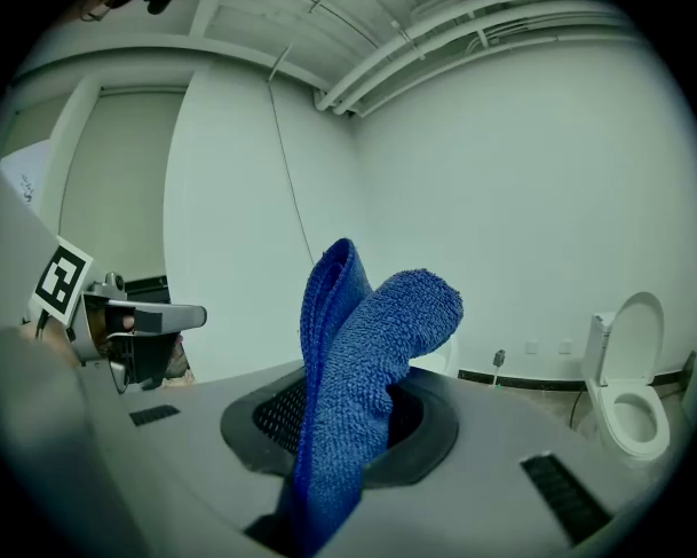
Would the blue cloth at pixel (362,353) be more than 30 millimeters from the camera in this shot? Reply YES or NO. YES
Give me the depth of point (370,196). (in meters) 1.635 meters
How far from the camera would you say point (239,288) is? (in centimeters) 88.3 centimeters
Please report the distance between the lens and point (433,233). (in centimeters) 129.2 centimeters
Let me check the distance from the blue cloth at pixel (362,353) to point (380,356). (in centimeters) 0.7 centimeters
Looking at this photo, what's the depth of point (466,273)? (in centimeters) 116.2 centimeters
